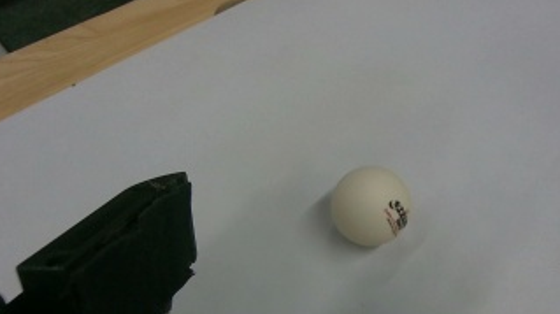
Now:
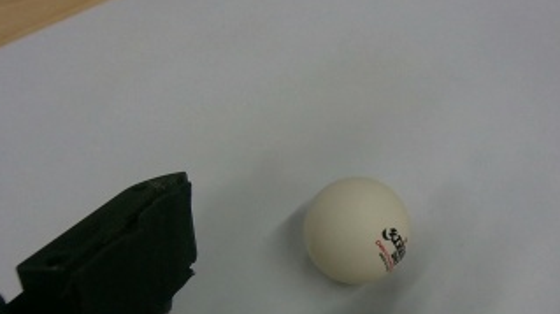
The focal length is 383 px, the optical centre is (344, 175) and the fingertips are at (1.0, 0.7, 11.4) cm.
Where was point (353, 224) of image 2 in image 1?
[366, 197]
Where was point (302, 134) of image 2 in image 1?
[327, 138]
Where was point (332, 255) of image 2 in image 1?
[352, 221]
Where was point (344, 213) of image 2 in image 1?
[359, 190]
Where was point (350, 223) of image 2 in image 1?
[363, 197]
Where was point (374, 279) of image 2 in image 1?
[383, 241]
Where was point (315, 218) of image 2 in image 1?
[338, 198]
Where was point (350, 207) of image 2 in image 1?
[363, 186]
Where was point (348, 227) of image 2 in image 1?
[362, 200]
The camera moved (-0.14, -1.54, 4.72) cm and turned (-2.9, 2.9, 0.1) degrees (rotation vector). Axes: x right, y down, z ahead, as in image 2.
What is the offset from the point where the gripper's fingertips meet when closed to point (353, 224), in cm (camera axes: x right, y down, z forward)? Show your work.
In image 1: (366, 197)
Lens distortion: small
With the camera's turn undone = (366, 197) rotated by (2.9, -2.9, -0.1) degrees = (347, 178)
Parallax in y = 178 - 224 = -46 px
Pixels from centre = 178 - 175 = 3 px
Depth = (focal length * move down - pixels from centre * move ahead) / parallax = (383 * (-1.54) - 3 * 4.72) / (-46) = (-589.82 - 14.16) / (-46) = -603.98 / (-46) = 13.1 cm
Right of the camera = (x - centre x) * depth / focal length = (353 - 344) * 13.1 / 383 = 0.3 cm
Down from the camera = (y - centre y) * depth / focal length = (224 - 175) * 13.1 / 383 = 1.7 cm
From the fingertips = (right, down, depth) - fingertips = (0.3, 1.7, 13.1) - (1.0, 0.7, 11.4) = (-0.7, 1.0, 1.7) cm
Between the fingers? maybe
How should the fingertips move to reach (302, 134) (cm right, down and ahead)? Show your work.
In image 1: (327, 138)
Lens distortion: small
With the camera's turn undone = (327, 138) rotated by (2.9, -2.9, -0.1) degrees = (307, 118)
Parallax in y = 118 - 134 = -16 px
Pixels from centre = 118 - 175 = -57 px
Depth = (focal length * move down - pixels from centre * move ahead) / parallax = (383 * (-1.54) - (-57) * 4.72) / (-16) = (-589.82 - (-269.04)) / (-16) = -320.78 / (-16) = 20.0 cm
Right of the camera = (x - centre x) * depth / focal length = (302 - 344) * 20.0 / 383 = -2.2 cm
Down from the camera = (y - centre y) * depth / focal length = (134 - 175) * 20.0 / 383 = -2.1 cm
From the fingertips = (right, down, depth) - fingertips = (-2.2, -2.1, 20.0) - (1.0, 0.7, 11.4) = (-3.2, -2.8, 8.6) cm
Between the fingers? no
